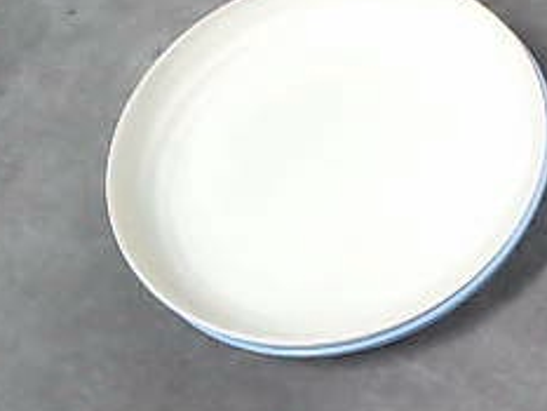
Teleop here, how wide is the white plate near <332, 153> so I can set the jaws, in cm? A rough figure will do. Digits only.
20
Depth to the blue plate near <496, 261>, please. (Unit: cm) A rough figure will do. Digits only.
43
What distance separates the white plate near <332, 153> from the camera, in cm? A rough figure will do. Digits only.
50
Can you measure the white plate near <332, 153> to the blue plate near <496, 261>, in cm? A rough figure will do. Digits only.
11
